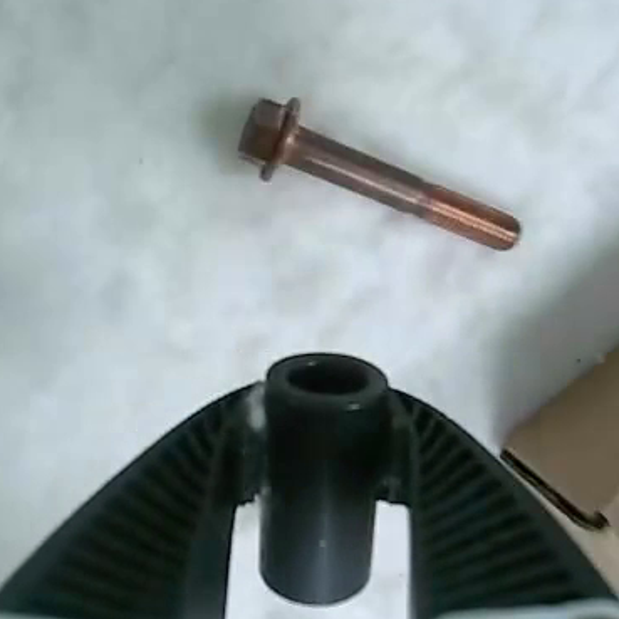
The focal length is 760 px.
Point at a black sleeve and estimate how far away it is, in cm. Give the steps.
Location: (326, 485)
Opposite edges: (324, 354), (324, 604)
Size in pixels = 604 - 354 = 250 px
Actual size ≈ 4.3 cm
Depth = focal length · actual size / size in pixels = 760 · 4.3 / 250 = 13.1 cm
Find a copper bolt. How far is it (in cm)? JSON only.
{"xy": [378, 188], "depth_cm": 18.2}
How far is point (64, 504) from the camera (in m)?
0.188
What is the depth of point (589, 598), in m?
0.084
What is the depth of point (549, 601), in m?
0.084
